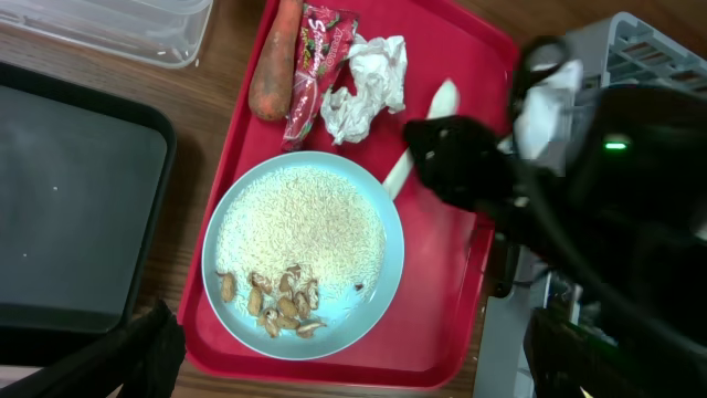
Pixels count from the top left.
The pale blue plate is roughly 186 millimeters across.
